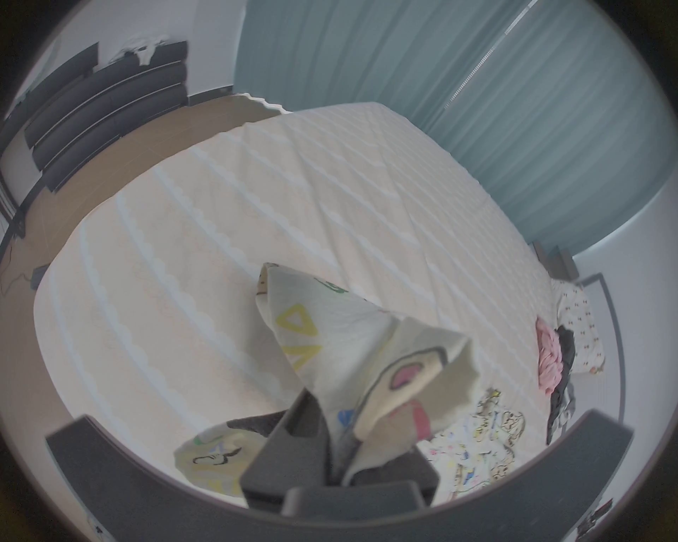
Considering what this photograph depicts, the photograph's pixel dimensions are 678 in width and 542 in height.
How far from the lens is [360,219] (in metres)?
0.293

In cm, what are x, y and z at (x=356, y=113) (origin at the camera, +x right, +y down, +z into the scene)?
(6.5, -58.8, 54.8)

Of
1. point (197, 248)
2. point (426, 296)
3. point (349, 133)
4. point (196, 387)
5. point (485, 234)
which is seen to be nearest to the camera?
point (196, 387)

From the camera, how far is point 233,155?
255mm

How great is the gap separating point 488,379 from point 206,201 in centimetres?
57.0

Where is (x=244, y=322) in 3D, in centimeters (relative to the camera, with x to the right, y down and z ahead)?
(-9.5, 5.2, 17.0)

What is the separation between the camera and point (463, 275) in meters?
0.352

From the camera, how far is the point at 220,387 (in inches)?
5.32

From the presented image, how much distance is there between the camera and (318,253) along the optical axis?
0.232 m

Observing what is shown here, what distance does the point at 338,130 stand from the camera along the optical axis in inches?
16.68

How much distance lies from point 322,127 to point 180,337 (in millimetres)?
529

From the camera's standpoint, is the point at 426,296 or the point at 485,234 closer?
the point at 426,296

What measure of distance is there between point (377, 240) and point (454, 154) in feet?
4.023

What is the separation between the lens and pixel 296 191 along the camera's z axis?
26.4 centimetres

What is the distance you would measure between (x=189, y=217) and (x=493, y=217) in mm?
1034

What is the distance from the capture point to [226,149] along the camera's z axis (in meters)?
0.256

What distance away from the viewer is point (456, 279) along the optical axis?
0.335 m

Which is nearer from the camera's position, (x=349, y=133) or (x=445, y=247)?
(x=445, y=247)

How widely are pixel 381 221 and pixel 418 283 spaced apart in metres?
0.124

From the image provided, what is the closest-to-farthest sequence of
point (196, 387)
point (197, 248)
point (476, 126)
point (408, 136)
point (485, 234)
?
point (196, 387) < point (197, 248) < point (485, 234) < point (408, 136) < point (476, 126)

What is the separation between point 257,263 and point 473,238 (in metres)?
0.559

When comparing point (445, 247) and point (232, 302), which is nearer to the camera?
point (232, 302)

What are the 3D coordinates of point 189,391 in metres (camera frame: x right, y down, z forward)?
(-0.140, 0.113, 0.121)
